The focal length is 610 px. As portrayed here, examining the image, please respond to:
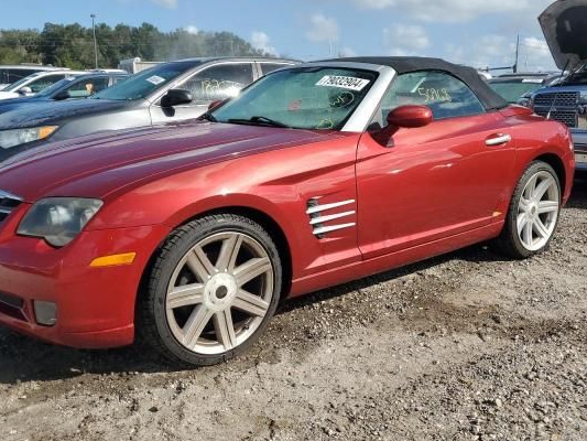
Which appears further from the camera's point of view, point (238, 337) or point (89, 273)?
point (238, 337)

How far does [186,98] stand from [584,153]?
4.08 metres

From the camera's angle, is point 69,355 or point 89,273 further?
point 69,355

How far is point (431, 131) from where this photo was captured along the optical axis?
3.73 metres

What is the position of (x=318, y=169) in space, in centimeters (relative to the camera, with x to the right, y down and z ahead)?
(13, -26, 318)

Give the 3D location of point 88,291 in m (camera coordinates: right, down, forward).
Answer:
(-0.86, 0.30, 2.57)

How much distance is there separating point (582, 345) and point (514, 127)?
168cm

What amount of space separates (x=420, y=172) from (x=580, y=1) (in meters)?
4.70

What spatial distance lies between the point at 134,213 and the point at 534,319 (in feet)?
7.62

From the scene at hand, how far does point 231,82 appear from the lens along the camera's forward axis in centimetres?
664

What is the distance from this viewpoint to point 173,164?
2.87 metres

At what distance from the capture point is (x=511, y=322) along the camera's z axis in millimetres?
3481

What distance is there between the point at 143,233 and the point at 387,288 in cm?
188

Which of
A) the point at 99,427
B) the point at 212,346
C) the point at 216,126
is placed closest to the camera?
the point at 99,427

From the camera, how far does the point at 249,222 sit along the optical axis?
294 cm

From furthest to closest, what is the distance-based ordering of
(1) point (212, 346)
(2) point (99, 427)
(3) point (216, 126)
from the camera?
(3) point (216, 126) → (1) point (212, 346) → (2) point (99, 427)

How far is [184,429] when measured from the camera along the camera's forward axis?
7.93ft

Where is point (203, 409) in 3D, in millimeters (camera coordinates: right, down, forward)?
(-378, 790, 2561)

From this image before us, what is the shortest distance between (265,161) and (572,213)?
421 centimetres

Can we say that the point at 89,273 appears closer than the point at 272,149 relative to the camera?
Yes

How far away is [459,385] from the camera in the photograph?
2776 millimetres

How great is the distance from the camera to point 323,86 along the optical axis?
385cm

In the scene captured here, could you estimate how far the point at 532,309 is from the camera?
3.67 m
